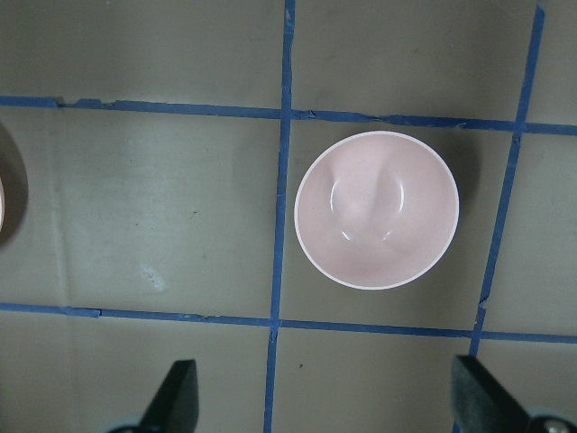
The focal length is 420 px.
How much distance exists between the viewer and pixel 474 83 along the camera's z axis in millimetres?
409

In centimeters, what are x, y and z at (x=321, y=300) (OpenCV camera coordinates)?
(3.2, 10.1, 48.1)

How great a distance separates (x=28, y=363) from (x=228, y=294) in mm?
273

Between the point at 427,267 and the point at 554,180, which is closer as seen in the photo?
the point at 427,267

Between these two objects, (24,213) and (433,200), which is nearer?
(433,200)

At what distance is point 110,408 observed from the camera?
53.0 cm

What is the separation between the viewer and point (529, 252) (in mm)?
457

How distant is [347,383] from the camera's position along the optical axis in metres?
0.510

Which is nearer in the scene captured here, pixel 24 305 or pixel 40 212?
pixel 40 212

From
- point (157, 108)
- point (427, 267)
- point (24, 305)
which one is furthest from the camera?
point (24, 305)

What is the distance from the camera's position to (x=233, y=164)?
437 mm

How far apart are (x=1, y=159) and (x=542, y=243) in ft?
1.936

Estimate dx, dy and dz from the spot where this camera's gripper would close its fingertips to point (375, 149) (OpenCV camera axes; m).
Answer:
(0.070, -0.124, 0.252)

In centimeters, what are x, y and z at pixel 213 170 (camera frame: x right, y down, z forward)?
(-8.5, -4.5, 43.9)

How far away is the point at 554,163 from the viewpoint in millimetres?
429

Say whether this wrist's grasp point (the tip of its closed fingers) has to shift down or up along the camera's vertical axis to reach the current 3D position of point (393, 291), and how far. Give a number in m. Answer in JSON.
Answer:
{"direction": "down", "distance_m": 0.029}

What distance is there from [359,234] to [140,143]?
9.81 inches

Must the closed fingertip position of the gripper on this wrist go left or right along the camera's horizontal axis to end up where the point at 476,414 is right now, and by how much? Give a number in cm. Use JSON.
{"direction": "right", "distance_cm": 4.5}

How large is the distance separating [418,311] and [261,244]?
0.197m

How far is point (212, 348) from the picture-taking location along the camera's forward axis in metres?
0.501

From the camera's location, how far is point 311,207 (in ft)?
1.381

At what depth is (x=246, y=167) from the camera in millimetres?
438

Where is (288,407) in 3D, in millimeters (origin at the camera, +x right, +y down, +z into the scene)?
(-7, 243, 522)

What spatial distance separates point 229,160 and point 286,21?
0.146 metres

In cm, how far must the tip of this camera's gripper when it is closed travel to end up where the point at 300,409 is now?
40.7

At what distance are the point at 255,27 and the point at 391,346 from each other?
38.2 centimetres

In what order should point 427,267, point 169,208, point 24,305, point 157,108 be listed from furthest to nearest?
point 24,305 → point 169,208 → point 157,108 → point 427,267
